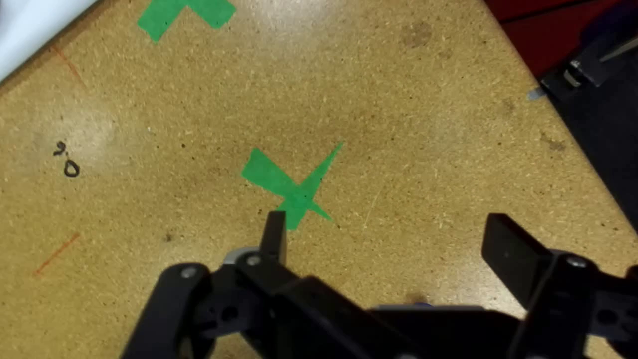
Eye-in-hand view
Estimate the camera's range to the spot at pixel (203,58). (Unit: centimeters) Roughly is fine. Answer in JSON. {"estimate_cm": 27}
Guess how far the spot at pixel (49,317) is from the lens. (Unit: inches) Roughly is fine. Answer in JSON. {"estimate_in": 11}
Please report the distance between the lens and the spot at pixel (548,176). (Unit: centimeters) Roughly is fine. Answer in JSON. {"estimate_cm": 25}
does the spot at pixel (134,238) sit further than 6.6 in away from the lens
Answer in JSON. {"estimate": true}
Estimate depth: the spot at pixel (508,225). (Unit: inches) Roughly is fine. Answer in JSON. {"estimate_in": 6}
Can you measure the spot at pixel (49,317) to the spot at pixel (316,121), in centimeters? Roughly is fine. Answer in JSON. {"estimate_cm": 26}
